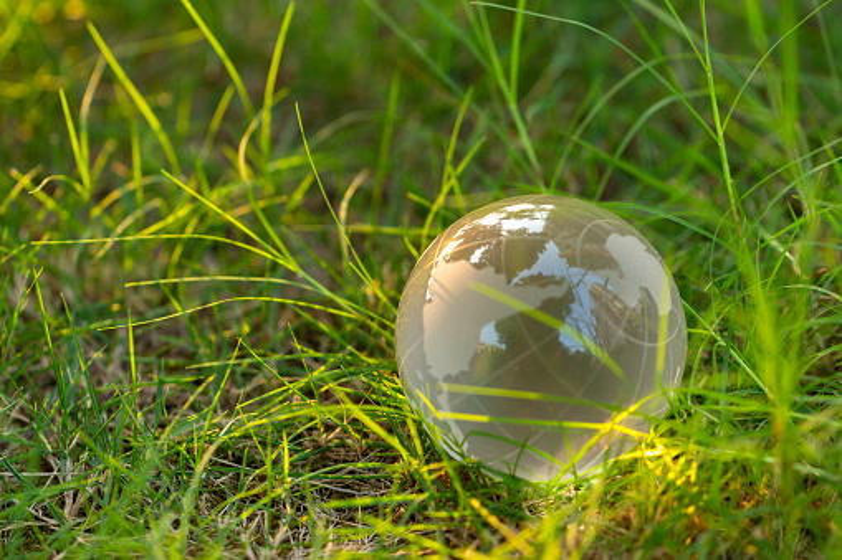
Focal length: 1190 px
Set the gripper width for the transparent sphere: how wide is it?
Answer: Close to 3 inches.
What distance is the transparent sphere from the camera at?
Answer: I'd estimate 13 inches.
